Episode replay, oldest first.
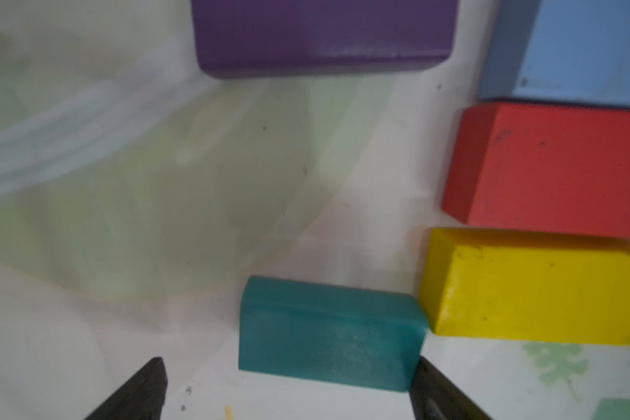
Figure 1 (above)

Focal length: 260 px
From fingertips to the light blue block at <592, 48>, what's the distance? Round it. 12 centimetres
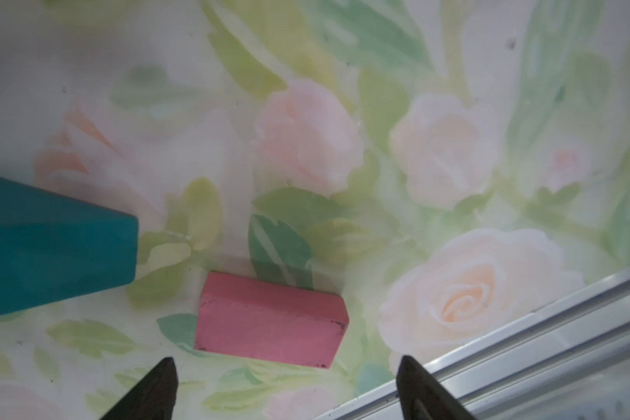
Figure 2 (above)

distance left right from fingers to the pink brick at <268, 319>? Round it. 1 centimetre left
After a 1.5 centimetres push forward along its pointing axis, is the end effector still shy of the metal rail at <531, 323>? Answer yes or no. Yes
